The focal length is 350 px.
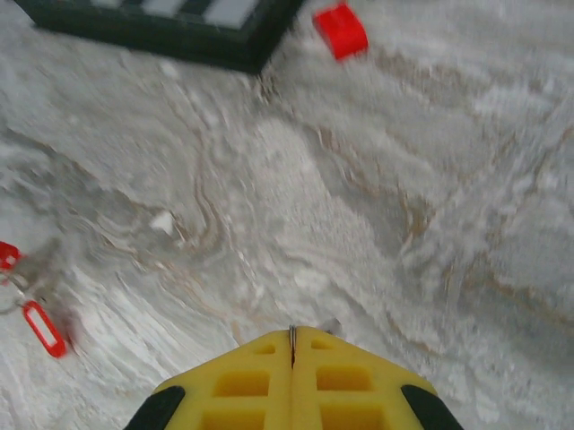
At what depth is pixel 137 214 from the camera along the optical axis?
299 millimetres

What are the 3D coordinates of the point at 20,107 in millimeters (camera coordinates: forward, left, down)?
(395, 305, -123)

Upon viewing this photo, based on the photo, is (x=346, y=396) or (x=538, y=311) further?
(x=538, y=311)

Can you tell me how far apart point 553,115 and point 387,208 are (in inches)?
5.65

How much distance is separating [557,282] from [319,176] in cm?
17.1

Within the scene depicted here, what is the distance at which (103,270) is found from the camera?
283mm

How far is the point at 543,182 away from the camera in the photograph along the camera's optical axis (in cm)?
24.0

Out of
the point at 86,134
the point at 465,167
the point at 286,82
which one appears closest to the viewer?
the point at 465,167

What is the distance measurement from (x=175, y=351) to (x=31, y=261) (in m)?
0.17

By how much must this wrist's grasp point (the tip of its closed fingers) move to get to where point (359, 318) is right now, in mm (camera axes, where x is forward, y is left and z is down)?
(135, -45, 32)

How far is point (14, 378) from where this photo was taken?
26.0 centimetres

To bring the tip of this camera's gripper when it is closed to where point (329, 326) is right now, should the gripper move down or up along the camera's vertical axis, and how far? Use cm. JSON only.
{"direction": "down", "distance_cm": 3.8}

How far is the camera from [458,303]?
219 millimetres

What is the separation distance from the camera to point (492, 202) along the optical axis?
241 mm

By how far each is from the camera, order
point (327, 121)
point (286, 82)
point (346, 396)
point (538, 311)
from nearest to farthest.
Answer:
point (346, 396)
point (538, 311)
point (327, 121)
point (286, 82)

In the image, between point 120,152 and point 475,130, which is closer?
point 475,130

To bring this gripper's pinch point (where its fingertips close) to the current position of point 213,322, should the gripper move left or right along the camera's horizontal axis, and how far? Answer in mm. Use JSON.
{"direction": "left", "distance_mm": 54}

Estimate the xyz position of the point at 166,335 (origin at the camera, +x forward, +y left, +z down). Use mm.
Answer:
(250, 87, 86)

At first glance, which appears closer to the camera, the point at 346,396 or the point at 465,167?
the point at 346,396

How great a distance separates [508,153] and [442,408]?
9.87 inches

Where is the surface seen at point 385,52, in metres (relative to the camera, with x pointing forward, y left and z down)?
(0.318, -0.088, -0.149)

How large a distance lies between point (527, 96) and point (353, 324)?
0.22 m

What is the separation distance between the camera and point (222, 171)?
0.30 metres

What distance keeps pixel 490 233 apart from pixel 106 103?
37.7 centimetres

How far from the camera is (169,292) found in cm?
26.3

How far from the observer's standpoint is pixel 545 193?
9.29 inches

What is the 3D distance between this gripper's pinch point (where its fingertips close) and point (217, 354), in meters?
0.16
